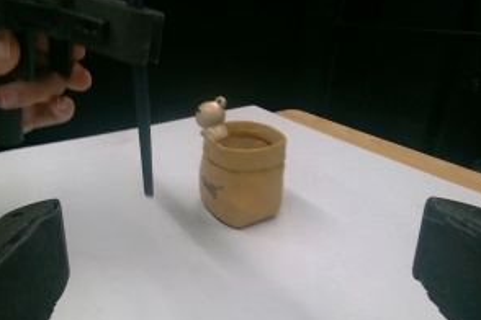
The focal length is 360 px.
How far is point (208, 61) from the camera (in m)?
1.091
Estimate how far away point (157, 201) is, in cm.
36.6
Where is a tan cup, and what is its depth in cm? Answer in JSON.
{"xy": [242, 162], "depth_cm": 28.9}
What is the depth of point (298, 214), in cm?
34.1
